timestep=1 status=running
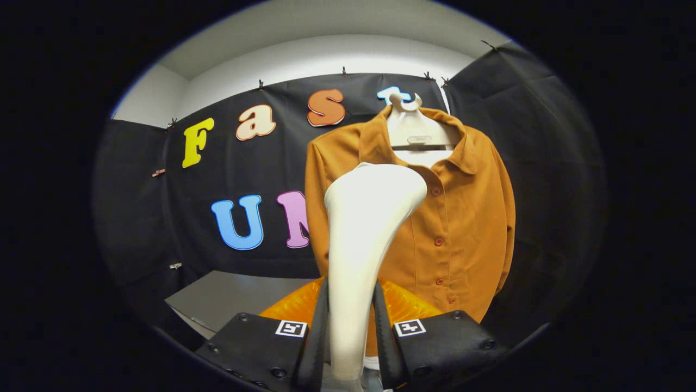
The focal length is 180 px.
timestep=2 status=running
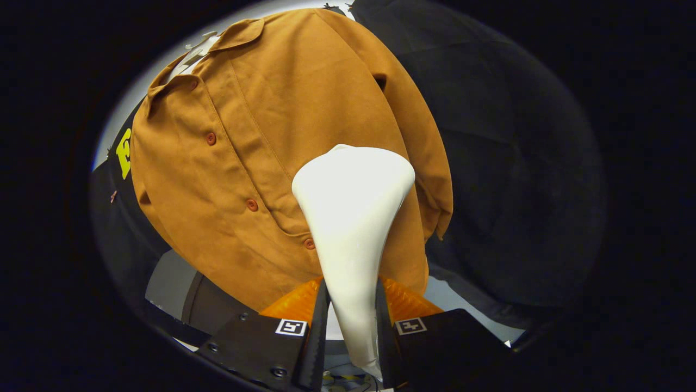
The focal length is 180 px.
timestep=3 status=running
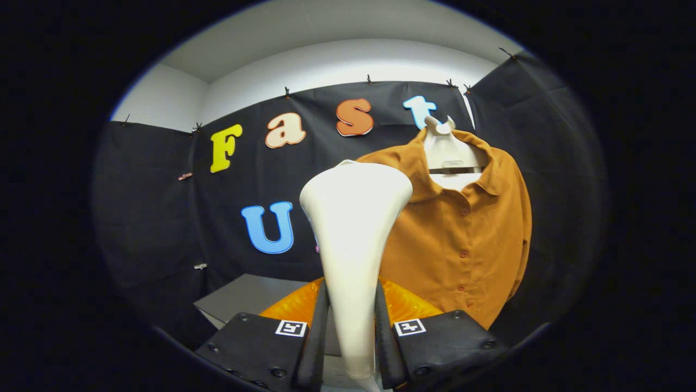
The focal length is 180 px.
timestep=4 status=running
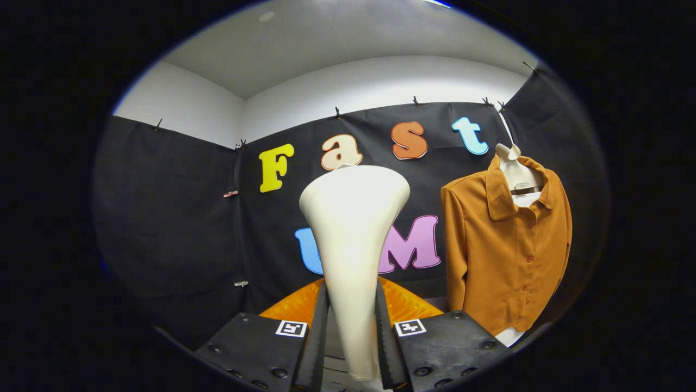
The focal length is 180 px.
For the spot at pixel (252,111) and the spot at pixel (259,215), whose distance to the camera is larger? The spot at pixel (252,111).
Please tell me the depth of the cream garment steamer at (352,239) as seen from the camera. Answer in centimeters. Approx. 12.1 cm.
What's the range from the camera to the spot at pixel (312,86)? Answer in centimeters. Approx. 115.4 cm.
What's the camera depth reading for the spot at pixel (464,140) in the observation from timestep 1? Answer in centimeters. Approx. 25.4 cm.
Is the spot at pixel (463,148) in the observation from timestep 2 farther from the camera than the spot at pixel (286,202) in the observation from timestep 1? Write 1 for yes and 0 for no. 0
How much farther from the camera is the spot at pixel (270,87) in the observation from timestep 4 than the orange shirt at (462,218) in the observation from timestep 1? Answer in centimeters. 100.2 cm.
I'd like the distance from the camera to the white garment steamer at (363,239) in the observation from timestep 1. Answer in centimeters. Approx. 12.0 cm.
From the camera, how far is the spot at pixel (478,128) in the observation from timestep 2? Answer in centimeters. Approx. 40.2 cm.
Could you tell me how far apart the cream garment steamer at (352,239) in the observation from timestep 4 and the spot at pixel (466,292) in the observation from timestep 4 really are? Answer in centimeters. Approx. 35.9 cm.
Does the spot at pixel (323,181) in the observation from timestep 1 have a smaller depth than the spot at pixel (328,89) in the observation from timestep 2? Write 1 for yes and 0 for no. 0
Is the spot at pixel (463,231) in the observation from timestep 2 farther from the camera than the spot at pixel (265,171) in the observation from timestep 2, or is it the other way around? The spot at pixel (463,231) in the observation from timestep 2.
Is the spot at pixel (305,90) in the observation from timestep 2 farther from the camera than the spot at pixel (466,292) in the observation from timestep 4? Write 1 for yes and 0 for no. 0
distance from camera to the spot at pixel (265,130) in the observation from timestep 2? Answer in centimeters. Approx. 14.7 cm.
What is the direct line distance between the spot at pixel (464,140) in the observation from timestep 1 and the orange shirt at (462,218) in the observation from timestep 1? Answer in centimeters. Approx. 16.3 cm.
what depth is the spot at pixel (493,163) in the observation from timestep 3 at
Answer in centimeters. Approx. 27.1 cm.
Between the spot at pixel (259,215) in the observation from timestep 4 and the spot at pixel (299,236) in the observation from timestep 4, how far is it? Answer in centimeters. Approx. 33.1 cm.
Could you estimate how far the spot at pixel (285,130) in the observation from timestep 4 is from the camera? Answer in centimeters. Approx. 106.5 cm.
